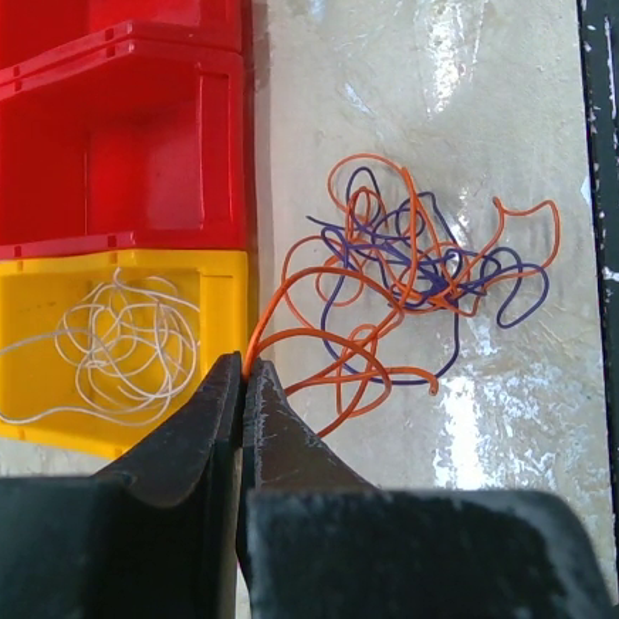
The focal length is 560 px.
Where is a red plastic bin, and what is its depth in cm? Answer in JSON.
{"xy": [118, 144], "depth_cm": 42.3}
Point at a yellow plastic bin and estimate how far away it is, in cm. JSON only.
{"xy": [33, 291], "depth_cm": 39.3}
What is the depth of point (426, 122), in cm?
30.6
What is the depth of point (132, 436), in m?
0.093
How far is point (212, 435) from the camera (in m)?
0.091
